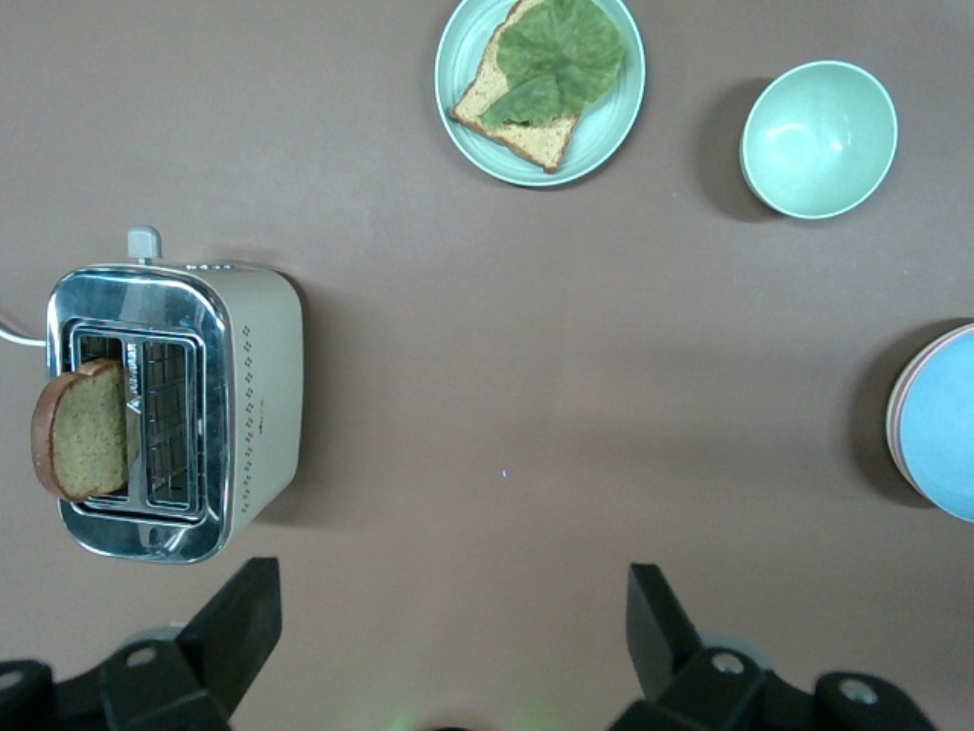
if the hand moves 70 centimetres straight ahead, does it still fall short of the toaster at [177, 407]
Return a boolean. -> False
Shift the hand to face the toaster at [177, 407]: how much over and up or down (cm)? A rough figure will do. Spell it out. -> Twenty-six centimetres left and zero centimetres up.
